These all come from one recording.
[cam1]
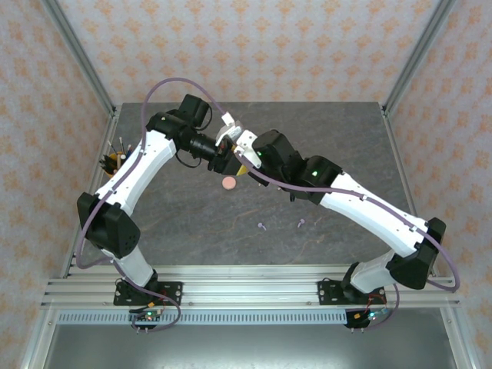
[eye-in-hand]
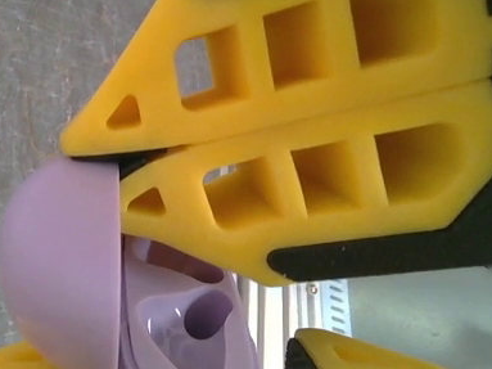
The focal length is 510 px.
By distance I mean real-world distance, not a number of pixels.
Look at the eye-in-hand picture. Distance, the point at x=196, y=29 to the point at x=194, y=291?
About 4 centimeters
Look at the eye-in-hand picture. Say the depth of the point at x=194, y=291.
About 8 centimeters
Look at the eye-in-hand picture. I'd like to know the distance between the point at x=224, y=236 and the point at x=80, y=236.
About 2 centimeters
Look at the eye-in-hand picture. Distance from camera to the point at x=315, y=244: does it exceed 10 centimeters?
Nope
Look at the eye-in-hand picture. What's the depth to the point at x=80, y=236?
About 7 centimeters
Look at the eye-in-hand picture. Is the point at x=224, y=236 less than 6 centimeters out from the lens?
Nope
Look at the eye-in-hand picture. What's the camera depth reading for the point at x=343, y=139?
About 7 centimeters
